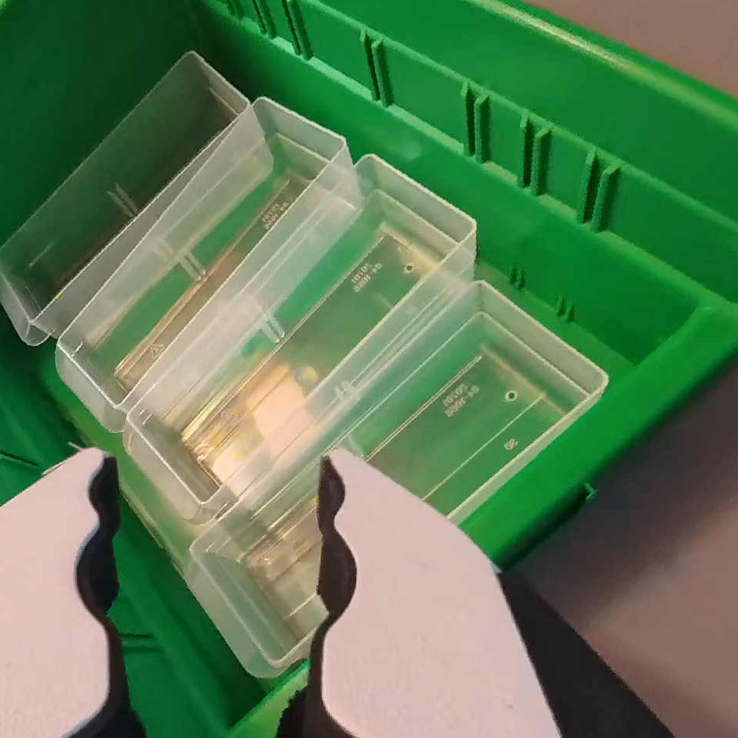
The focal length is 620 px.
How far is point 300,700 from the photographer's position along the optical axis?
0.440ft

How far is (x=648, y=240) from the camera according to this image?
0.694 ft

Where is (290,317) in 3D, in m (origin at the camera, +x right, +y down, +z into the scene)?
(-0.038, -0.020, 0.290)

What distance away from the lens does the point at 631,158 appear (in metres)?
0.196

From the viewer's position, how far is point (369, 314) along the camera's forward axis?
285 millimetres

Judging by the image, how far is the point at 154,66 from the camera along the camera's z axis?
33.1 cm

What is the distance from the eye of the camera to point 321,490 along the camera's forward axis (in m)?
0.120

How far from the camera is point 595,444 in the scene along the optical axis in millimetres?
197

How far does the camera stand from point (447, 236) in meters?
0.270

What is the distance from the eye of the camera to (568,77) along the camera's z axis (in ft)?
0.641

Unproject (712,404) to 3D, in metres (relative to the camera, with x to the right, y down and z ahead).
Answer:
(0.110, 0.017, 0.246)

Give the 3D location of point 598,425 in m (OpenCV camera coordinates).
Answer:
(0.062, 0.020, 0.199)
